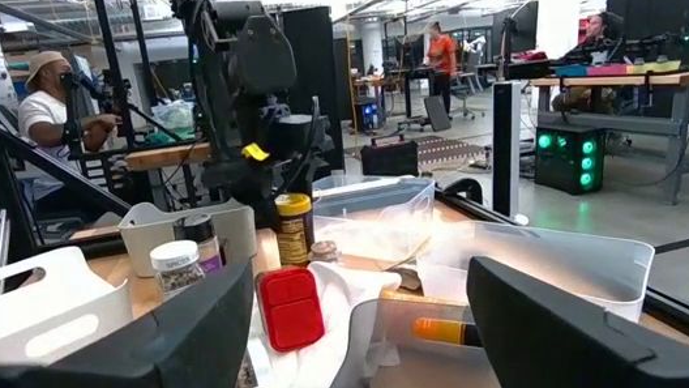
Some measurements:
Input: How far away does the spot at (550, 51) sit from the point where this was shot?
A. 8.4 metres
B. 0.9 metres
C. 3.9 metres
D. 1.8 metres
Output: C
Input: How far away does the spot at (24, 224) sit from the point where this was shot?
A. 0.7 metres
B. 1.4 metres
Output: A
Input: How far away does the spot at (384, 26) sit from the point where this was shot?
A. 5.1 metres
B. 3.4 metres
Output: A
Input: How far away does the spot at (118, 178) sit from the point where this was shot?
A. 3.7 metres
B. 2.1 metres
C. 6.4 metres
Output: B
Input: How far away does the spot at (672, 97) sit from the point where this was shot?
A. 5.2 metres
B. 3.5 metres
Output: B
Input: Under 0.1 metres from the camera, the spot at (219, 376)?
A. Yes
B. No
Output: A
